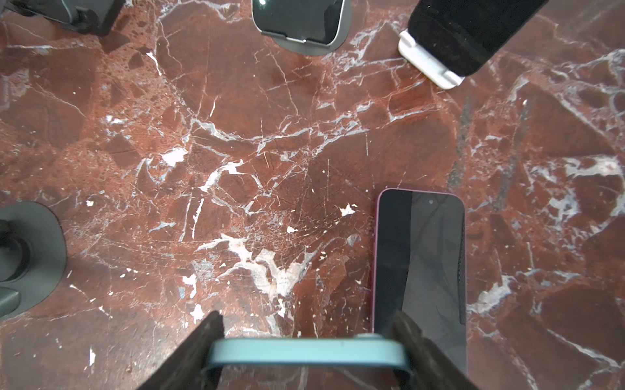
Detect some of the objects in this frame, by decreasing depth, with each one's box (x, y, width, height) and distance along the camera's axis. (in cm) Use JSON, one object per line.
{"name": "white phone stand", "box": [398, 29, 67, 60], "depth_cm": 19.9}
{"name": "black smartphone", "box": [408, 0, 140, 77], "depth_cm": 17.4}
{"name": "black smartphone", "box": [371, 189, 96, 185], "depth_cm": 17.2}
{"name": "black smartphone", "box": [252, 0, 92, 45], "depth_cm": 17.1}

